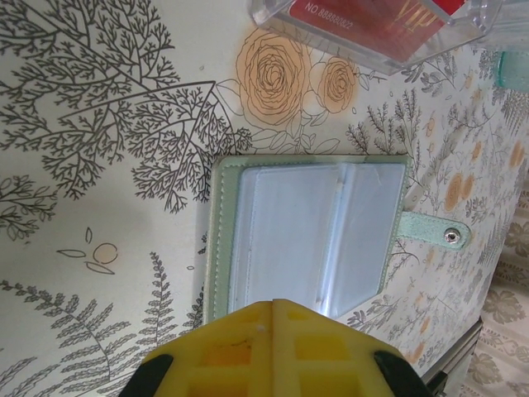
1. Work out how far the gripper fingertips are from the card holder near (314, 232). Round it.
About 8 centimeters
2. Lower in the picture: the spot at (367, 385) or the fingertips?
The spot at (367, 385)
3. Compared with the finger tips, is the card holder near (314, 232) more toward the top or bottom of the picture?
Top
